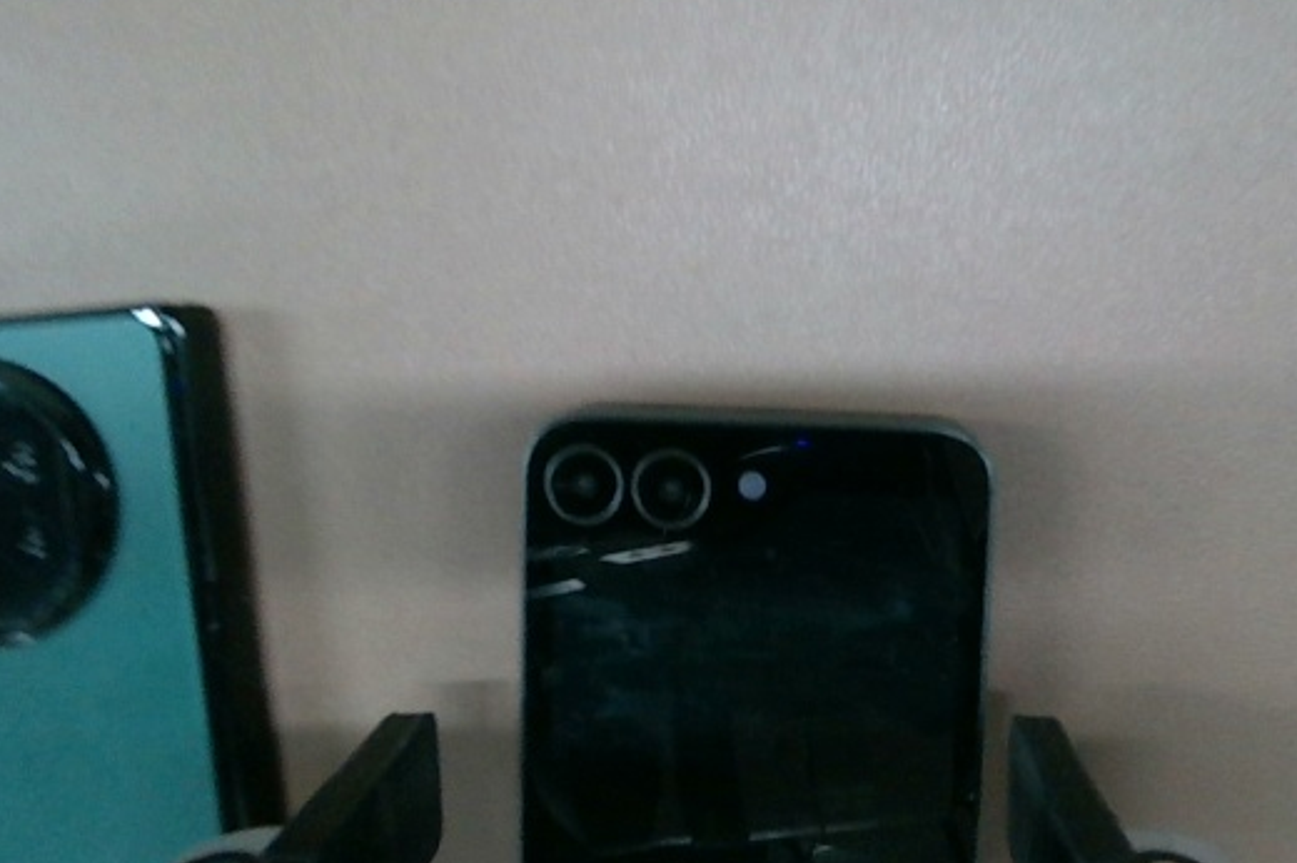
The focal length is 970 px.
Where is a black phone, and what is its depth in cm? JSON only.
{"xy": [756, 687], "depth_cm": 14.7}
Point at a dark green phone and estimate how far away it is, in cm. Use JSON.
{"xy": [91, 624], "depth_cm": 15.4}
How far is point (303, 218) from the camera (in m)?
0.158
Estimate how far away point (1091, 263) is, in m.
0.152
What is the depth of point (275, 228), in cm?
15.8
